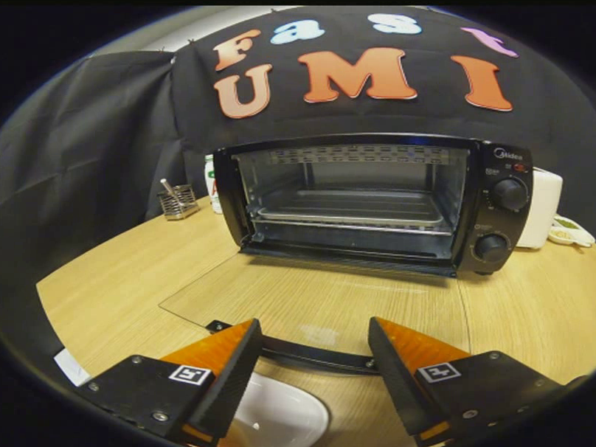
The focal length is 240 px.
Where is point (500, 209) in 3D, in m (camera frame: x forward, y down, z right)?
(0.174, -0.020, 0.202)

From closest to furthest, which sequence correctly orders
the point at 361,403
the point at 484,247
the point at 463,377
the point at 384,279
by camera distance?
the point at 463,377 < the point at 361,403 < the point at 484,247 < the point at 384,279

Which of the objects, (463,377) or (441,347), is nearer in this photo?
(463,377)

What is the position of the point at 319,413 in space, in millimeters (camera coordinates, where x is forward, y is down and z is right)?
(118, 159, 11)

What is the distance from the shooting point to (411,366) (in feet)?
0.249

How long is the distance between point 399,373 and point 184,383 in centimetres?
8.8

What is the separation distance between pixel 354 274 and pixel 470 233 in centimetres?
16.5

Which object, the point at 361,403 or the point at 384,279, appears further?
the point at 384,279

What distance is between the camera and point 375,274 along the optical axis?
0.300 metres

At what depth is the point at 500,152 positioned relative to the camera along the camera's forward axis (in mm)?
150

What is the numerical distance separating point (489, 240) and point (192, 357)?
28.2 centimetres

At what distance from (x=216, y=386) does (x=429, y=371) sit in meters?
0.085

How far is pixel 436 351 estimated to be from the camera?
3.32 inches

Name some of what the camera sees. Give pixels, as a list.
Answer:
- table (538,313)
- glass door (309,298)

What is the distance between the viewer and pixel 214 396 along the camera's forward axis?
0.198ft

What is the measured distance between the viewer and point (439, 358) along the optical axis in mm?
77

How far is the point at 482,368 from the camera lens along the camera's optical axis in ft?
0.171

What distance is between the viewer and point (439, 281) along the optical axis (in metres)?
0.257
